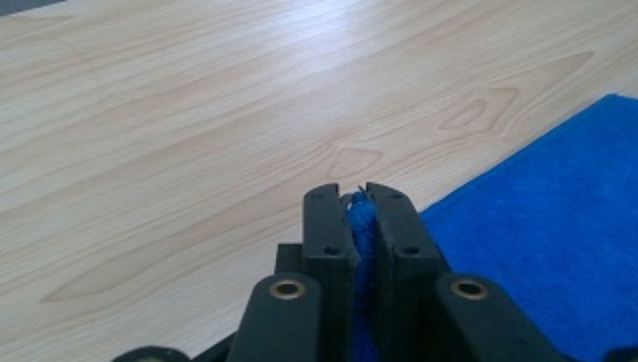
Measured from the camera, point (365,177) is 20.7 cm away.
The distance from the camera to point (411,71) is 25.4 cm.
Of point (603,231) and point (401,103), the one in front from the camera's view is point (603,231).
